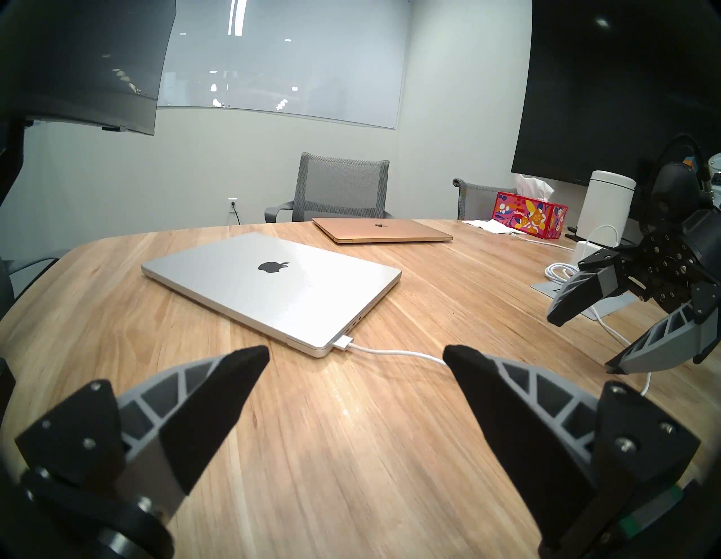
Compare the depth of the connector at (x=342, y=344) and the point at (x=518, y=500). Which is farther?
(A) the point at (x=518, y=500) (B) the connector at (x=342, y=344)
B
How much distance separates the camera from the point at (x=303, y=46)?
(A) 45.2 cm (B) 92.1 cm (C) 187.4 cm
C
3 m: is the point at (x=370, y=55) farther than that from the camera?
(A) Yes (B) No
B
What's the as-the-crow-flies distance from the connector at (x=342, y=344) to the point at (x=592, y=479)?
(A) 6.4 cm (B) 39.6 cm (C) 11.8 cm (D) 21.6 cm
D
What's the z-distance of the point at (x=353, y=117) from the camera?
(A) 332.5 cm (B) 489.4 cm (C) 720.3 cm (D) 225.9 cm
D
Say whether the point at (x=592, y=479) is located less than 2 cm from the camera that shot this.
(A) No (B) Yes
A
